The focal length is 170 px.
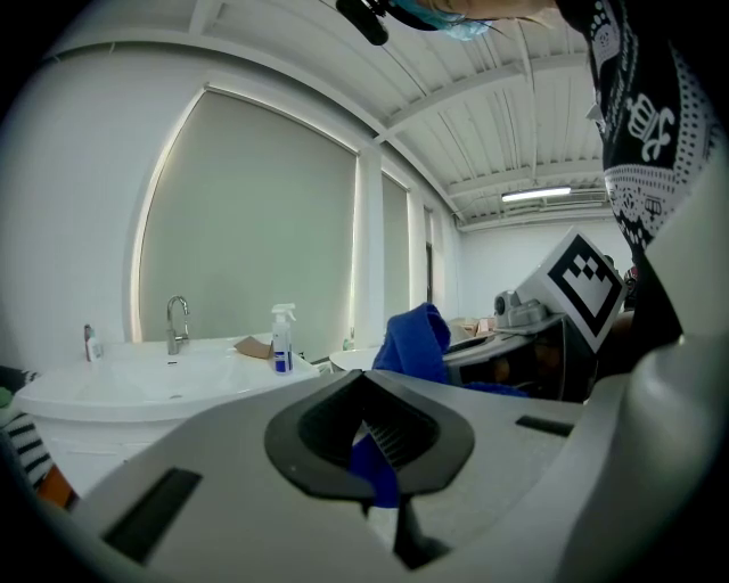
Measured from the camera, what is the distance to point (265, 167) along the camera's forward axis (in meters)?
1.026

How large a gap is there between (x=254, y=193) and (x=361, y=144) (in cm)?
135.6

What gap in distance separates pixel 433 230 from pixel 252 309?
3230 mm

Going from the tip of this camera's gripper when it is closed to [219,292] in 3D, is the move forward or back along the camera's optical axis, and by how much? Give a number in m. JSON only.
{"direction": "forward", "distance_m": 0.745}

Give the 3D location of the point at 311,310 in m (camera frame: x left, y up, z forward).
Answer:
(0.407, -0.186, 1.337)

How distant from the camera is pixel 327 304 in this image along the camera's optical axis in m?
1.452

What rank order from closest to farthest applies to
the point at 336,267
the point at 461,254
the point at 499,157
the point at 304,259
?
the point at 304,259, the point at 336,267, the point at 499,157, the point at 461,254

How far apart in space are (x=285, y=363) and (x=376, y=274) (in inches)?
48.88

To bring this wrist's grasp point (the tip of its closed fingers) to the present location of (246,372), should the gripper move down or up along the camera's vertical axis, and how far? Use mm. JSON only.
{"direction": "down", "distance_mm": 250}

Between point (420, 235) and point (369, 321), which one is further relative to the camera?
point (420, 235)

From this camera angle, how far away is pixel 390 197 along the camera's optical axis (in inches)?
84.67

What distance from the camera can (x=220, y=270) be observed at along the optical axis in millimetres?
860

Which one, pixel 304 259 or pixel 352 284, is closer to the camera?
pixel 304 259

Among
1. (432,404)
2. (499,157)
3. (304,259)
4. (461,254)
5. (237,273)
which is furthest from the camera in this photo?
(461,254)

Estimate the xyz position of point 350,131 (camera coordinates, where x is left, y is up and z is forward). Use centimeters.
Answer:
(12.3, 162.8, 141.5)

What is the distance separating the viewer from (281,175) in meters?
1.125

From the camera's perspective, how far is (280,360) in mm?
522

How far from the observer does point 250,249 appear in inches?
39.14

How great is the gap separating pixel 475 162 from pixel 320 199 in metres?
2.540

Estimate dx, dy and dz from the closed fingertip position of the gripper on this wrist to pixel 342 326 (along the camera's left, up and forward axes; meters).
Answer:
(0.194, -0.314, 1.462)

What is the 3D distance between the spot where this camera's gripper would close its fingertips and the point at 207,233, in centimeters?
121.5

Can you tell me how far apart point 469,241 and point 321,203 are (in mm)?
3888

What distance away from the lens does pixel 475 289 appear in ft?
11.933

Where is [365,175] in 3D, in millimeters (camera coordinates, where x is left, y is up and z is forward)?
(-32, 1194, 1642)

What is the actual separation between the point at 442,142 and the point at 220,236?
8.944 ft

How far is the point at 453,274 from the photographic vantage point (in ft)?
11.078
